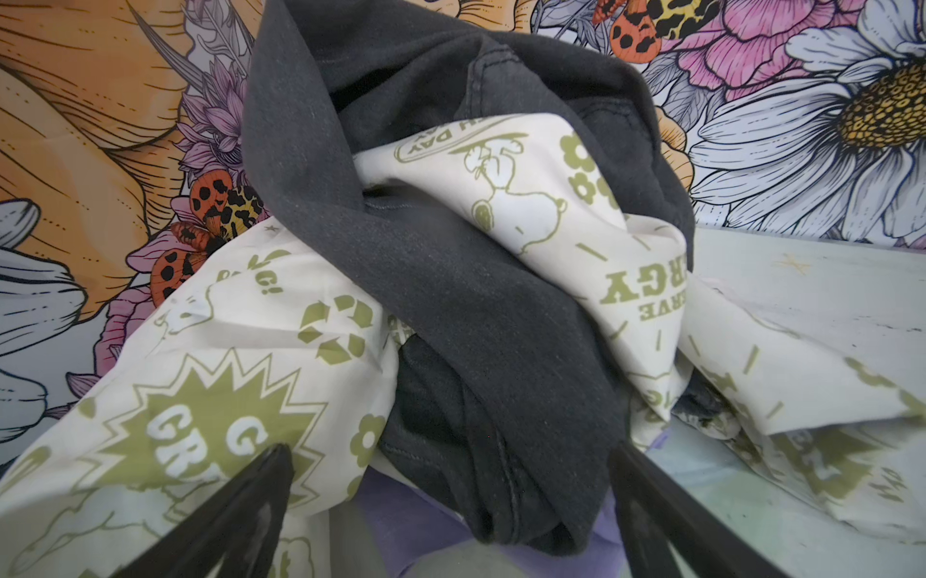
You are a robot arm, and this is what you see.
Of the two upright gridlines in a rule-of-thirds overlay, which one, right or left, is more distant from the cloth near x=258, y=362?
Answer:
right
Suppose the robot wants the cloth near x=258, y=362 dead centre in its view. Should it rotate the camera left or right?
Answer:
left
